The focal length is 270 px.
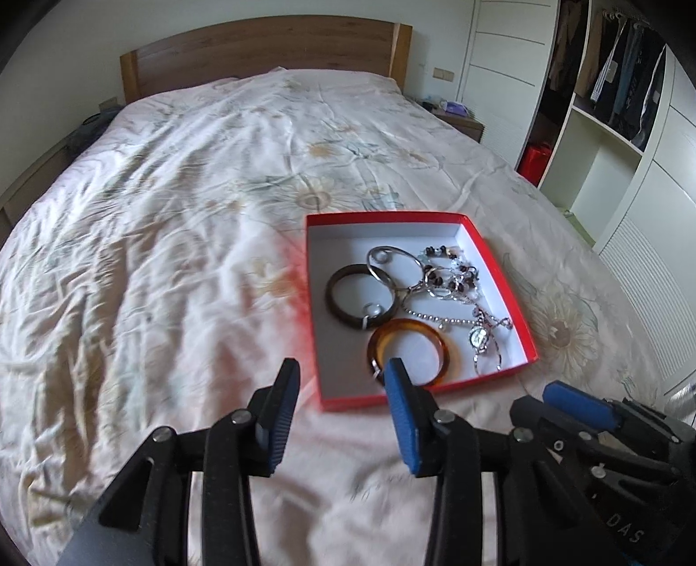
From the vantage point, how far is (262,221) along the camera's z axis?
326 mm

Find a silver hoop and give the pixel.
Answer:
(393,272)

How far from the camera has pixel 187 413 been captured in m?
0.180

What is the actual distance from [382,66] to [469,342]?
71.81 inches

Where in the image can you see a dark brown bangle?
(335, 301)

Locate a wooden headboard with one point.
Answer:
[266, 47]

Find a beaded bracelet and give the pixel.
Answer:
(452, 271)

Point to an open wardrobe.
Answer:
(613,83)

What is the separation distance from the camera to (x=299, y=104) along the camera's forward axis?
0.828 meters

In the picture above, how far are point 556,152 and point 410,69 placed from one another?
1.107m

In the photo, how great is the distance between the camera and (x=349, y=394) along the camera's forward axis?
21.1cm

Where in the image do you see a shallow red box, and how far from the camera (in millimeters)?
[502, 279], 261 millimeters

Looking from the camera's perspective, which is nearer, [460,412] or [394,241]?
[460,412]

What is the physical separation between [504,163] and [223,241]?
70.7cm

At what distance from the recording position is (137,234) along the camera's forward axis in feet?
0.958

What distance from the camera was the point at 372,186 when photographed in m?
0.412

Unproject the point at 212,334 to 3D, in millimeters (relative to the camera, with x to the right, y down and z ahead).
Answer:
(-127, 47, 231)

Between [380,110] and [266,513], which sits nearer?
[266,513]

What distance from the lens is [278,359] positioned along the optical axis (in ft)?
0.750

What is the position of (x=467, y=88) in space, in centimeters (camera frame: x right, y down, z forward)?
(88.8, -144.7, 149.8)

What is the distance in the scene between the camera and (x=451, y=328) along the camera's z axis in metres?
0.260

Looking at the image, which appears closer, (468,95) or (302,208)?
(302,208)

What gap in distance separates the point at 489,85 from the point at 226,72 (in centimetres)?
166.8
